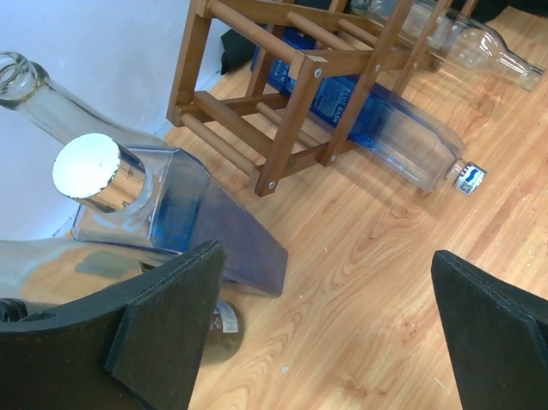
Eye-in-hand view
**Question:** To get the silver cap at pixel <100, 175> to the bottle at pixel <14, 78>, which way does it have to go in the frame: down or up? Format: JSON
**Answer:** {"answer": "up"}

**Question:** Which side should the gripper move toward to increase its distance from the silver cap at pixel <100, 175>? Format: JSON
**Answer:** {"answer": "right"}

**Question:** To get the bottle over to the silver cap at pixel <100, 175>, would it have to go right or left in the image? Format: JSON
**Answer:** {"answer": "right"}

